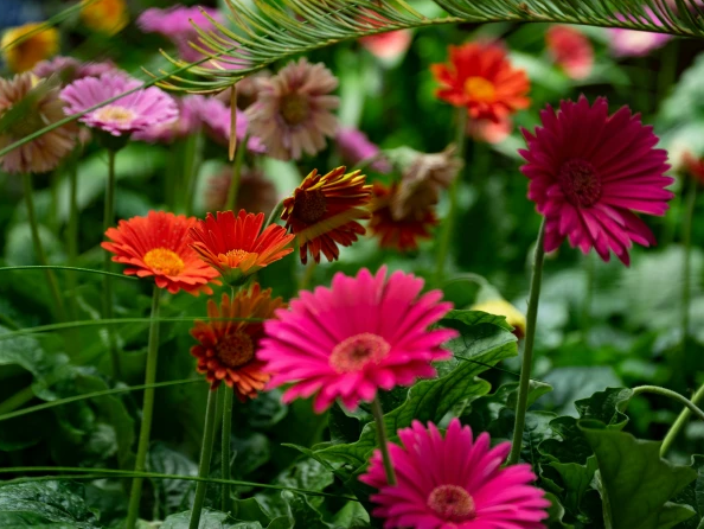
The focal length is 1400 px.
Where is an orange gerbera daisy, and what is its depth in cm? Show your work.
Position in the image: (235, 341)
Edges: (226, 384), (254, 284)
Size in the image = √((254 − 226)² + (384 − 284)²) = 104 px
Real size ≈ 5.8 cm
Distance = focal length × real size / size in the image = 1400 × 5.8 / 104 = 78.1 cm
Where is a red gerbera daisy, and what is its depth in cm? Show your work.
Position in the image: (595, 177)
Edges: (561, 103), (628, 263)
Size in the image = √((628 − 561)² + (263 − 103)²) = 173 px
Real size ≈ 9.1 cm
Distance = focal length × real size / size in the image = 1400 × 9.1 / 173 = 73.6 cm
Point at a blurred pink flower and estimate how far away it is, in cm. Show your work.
Position in the image: (295, 110)
Edges: (274, 157), (318, 63)
Size in the image = √((318 − 274)² + (157 − 63)²) = 104 px
Real size ≈ 7.4 cm
Distance = focal length × real size / size in the image = 1400 × 7.4 / 104 = 99.6 cm
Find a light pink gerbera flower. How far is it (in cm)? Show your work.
Position in the image: (356, 338)
Edges: (258, 357), (448, 310)
Size in the image = √((448 − 258)² + (357 − 310)²) = 196 px
Real size ≈ 9.6 cm
Distance = focal length × real size / size in the image = 1400 × 9.6 / 196 = 68.6 cm
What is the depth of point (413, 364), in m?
0.667
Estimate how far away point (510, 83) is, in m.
1.197
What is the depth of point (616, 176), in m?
0.741
